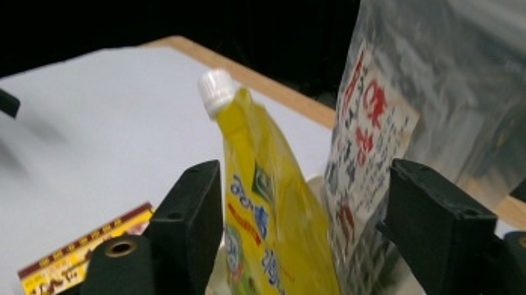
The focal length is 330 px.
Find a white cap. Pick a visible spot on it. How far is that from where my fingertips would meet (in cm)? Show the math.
Where the fingertips would meet: pixel (302, 180), depth ~ 11.2 cm
White cap: pixel (216, 85), depth ~ 17.7 cm
Ahead = object depth - fingertip depth = 17.7 - 11.2 = 6.5 cm
Right of the fingertips ~ -4.1 cm
Down from the fingertips ~ -4.8 cm
Straight-line distance = sqrt(ahead**2 + right**2 + down**2) = sqrt(6.5**2 + (-4.1)**2 + (-4.8)**2) = 9.1 cm
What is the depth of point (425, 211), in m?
0.080
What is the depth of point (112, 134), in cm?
45.8
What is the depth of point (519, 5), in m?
0.093
